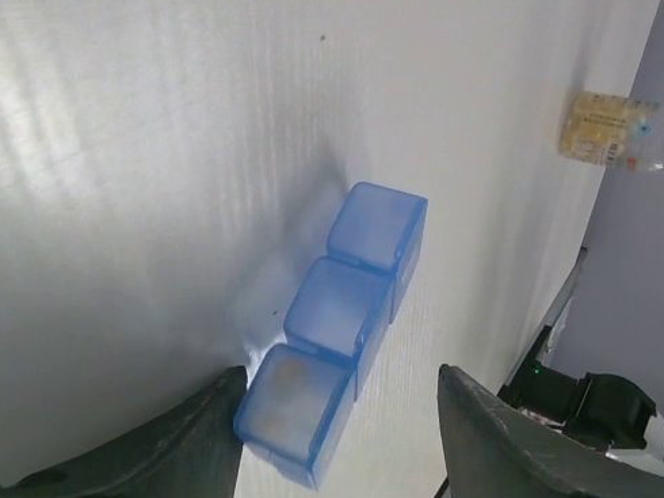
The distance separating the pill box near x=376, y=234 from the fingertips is 42 millimeters.
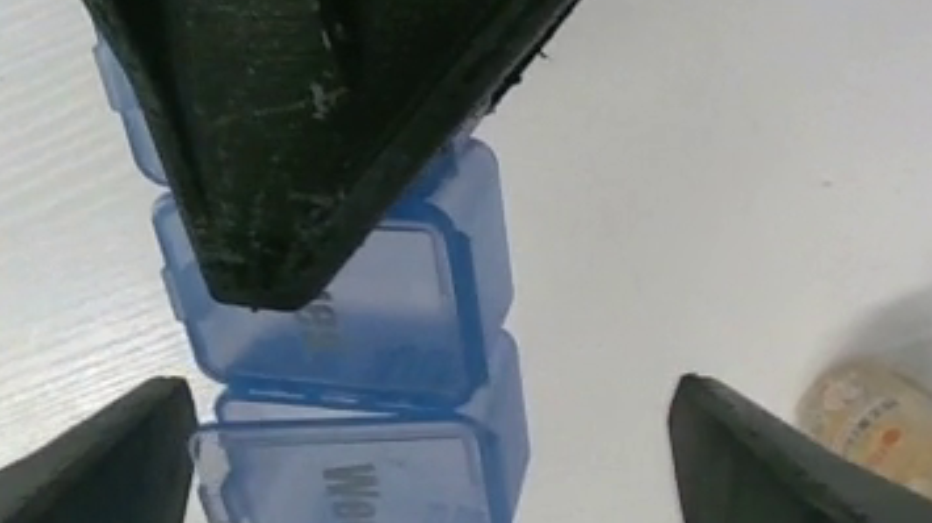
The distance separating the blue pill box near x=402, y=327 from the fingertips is 31 millimeters.
